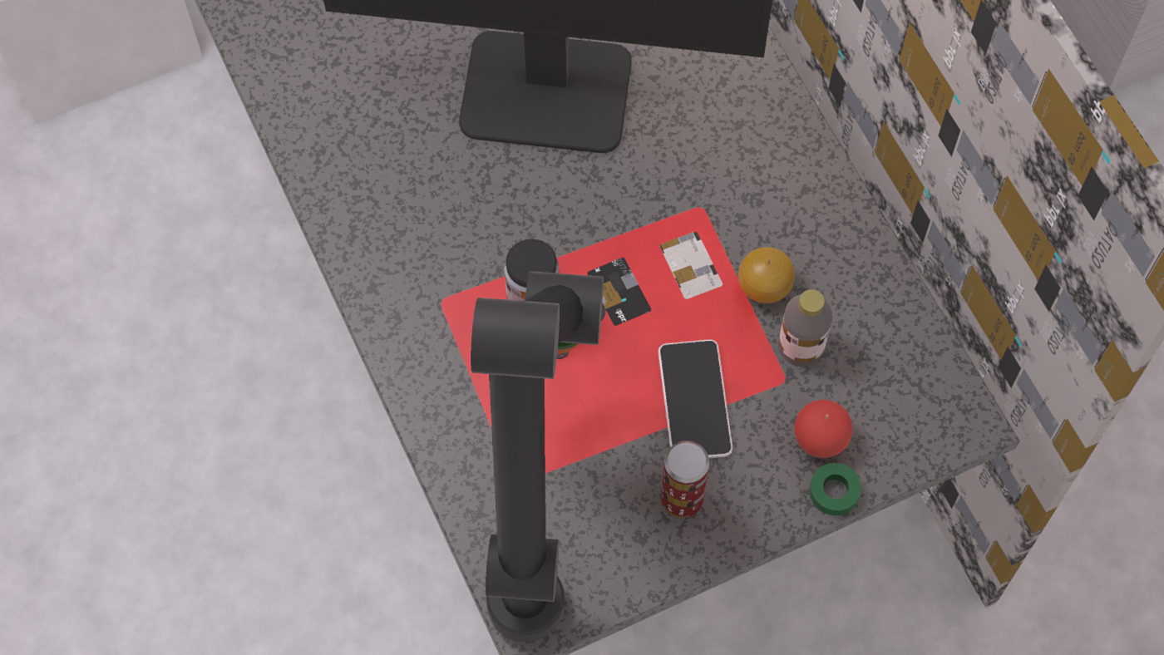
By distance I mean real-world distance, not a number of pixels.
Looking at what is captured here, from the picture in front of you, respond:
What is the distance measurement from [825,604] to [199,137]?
1427 mm

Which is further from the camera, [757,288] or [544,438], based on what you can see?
[757,288]

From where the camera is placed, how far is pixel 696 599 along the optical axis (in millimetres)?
3339

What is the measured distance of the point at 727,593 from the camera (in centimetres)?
334.4

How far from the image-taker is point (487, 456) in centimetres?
250.7

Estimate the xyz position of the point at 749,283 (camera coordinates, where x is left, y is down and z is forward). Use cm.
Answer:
(-21.3, -5.7, 254.9)

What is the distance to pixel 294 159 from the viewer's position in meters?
2.685

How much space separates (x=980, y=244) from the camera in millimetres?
2722

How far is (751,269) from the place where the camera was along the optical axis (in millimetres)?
2547

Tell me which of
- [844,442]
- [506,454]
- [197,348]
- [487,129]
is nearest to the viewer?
[506,454]

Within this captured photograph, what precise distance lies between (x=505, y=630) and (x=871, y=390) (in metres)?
0.561

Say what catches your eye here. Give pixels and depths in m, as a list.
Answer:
- phone [695, 396]: 2.531 m
- bottle [805, 328]: 2.467 m

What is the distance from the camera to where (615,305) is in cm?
259.3

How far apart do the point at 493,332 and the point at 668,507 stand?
2.143 feet

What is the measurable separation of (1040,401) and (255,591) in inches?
53.54

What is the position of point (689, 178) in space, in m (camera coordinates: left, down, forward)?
(-0.143, -0.199, 2.672)

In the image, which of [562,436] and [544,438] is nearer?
[544,438]

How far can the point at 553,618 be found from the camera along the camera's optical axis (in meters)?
2.384
